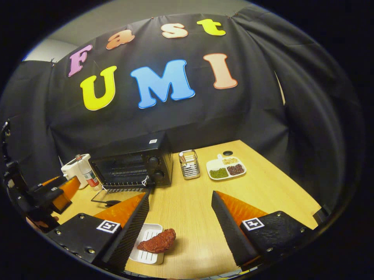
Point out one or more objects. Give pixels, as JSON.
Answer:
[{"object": "small white tray", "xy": [151, 258]}]

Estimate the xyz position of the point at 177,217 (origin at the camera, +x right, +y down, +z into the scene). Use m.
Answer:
(-0.022, 0.247, 0.288)

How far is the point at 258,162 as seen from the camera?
46.6 cm

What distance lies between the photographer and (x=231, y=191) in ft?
1.15

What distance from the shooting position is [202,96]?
693mm

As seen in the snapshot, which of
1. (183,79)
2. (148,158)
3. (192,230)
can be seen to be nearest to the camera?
(192,230)

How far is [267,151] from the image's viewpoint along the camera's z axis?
728 millimetres

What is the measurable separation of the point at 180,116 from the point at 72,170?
2.299 ft

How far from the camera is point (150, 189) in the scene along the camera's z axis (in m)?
0.43

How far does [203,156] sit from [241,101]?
45.9 cm

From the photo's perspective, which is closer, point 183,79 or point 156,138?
point 156,138

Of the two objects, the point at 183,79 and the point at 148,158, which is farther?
the point at 183,79

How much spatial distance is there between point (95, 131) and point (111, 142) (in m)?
0.16

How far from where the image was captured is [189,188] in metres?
0.42

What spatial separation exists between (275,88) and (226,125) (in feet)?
1.64

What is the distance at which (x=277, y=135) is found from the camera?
694 millimetres

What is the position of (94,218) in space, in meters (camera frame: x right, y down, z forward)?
(-0.071, 0.069, 0.057)

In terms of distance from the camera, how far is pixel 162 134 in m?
0.59
